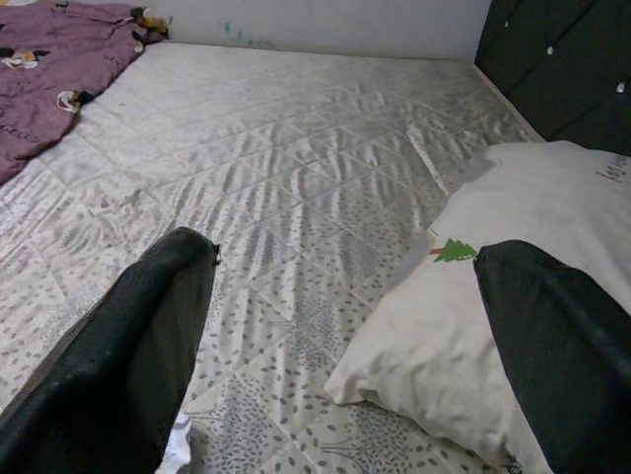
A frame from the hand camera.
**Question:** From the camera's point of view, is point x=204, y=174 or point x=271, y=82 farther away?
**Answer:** point x=271, y=82

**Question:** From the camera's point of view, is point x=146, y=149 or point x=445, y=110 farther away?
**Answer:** point x=445, y=110

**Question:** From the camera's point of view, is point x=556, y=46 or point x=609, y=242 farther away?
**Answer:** point x=556, y=46

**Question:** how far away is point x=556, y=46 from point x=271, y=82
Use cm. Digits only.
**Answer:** 72.0

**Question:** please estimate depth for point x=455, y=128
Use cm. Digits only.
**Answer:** 99.1

